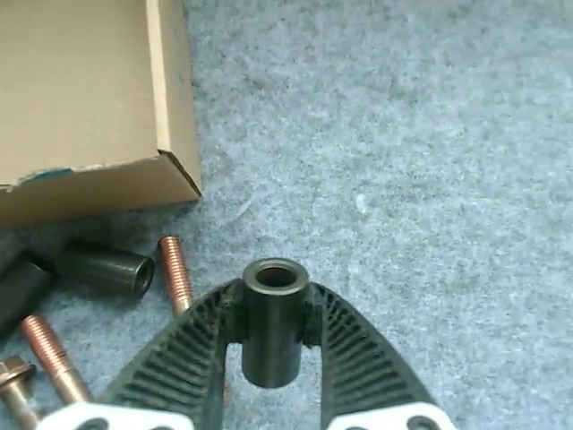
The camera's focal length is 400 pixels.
which farther the upright sleeve at <270, 344> or the spot at <143, 132> - The spot at <143, 132>.
camera range to the spot at <551, 167> - 19.0 cm.
the spot at <525, 197> farther than the spot at <57, 172> by - 5.4 cm.
camera depth of the spot at <464, 227> - 18.3 cm.
range the upright sleeve at <270, 344> to the spot at <57, 172> - 8.9 cm.
lens-to-spot at <490, 374> distance - 16.8 cm.
